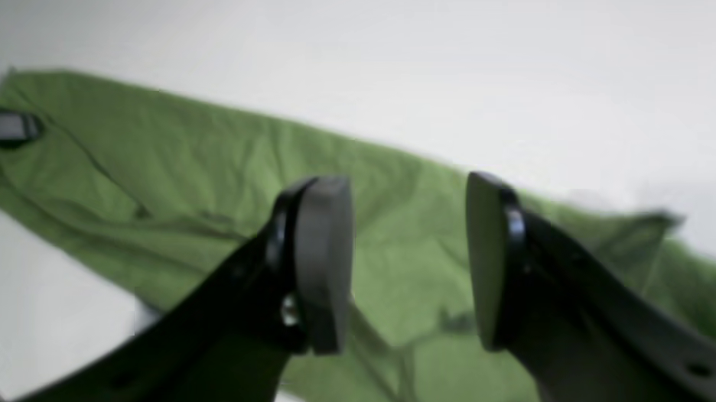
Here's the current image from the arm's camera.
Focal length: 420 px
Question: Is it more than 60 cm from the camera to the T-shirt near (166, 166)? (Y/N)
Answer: N.

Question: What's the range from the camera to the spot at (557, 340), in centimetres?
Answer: About 7.1 cm from the camera.

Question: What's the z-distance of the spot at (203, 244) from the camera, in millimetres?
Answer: It's about 322 mm away.

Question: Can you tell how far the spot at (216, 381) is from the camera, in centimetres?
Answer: About 6.7 cm.

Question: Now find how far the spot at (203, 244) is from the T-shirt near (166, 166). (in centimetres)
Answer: 8.1 cm or so.

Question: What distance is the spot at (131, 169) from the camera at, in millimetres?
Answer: Roughly 372 mm.

